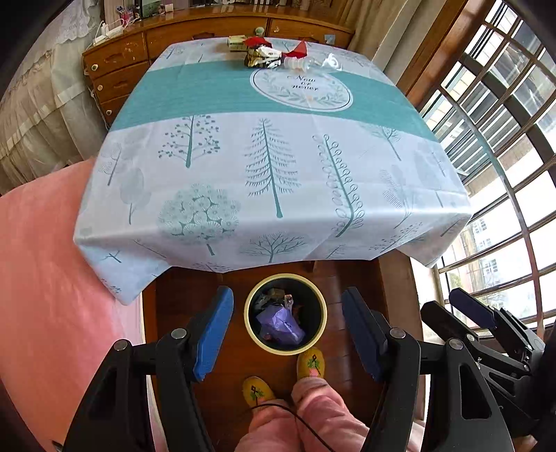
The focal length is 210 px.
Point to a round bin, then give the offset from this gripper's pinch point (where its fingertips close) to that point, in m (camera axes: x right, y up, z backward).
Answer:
(253,333), offset (-0.097, -0.243, -0.441)

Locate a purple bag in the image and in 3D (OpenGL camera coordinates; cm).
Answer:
(280, 325), at (-2.0, -27.0, -61.9)

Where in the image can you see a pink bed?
(45,295)

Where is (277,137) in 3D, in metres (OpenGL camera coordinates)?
(-0.012, 0.139, -0.275)

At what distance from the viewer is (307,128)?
0.962ft

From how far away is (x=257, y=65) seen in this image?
34.5 centimetres

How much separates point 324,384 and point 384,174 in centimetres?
70.2

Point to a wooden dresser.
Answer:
(122, 66)

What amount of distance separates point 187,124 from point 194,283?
2.274ft

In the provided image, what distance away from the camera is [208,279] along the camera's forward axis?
0.829m

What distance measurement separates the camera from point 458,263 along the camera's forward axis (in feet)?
1.819

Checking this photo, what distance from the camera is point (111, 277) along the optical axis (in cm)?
25.6

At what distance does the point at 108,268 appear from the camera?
240mm

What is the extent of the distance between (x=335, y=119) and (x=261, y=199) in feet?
0.684

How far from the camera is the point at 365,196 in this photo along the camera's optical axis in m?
0.263

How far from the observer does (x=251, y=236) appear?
9.47 inches

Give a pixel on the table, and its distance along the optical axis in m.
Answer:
(271, 167), 0.254 m

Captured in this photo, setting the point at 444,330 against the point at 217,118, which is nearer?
the point at 444,330

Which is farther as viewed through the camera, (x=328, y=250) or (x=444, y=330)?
(x=328, y=250)

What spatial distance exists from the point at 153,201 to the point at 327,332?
0.852 metres

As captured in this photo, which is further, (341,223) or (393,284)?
(393,284)

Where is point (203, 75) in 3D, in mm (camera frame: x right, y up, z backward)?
(-170, 329, -320)
